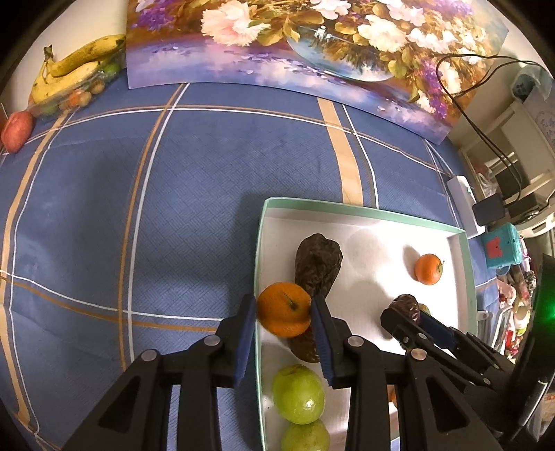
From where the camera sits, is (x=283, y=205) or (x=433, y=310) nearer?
(x=283, y=205)

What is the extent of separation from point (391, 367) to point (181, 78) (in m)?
0.36

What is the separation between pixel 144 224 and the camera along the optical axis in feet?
0.50

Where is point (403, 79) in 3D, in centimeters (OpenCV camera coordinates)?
(19.6, -26.0, 22.0)

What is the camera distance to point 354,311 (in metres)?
0.18

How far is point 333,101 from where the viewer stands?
0.893ft

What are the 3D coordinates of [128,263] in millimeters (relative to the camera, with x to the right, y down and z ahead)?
(-125, 16, 143)

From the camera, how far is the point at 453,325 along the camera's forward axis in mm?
205

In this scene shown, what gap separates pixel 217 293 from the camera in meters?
0.16

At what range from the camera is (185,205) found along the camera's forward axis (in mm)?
167

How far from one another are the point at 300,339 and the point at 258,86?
12.29 inches

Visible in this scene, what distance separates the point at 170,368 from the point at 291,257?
0.424 feet

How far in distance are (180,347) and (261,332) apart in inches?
2.59

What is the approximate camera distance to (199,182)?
0.575 feet

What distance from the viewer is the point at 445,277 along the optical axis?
223 millimetres

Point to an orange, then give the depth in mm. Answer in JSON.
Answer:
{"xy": [283, 309], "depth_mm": 117}

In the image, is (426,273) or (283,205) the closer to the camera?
(283,205)

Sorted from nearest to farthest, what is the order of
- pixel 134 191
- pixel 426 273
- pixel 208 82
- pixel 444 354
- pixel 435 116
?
pixel 444 354
pixel 134 191
pixel 426 273
pixel 208 82
pixel 435 116
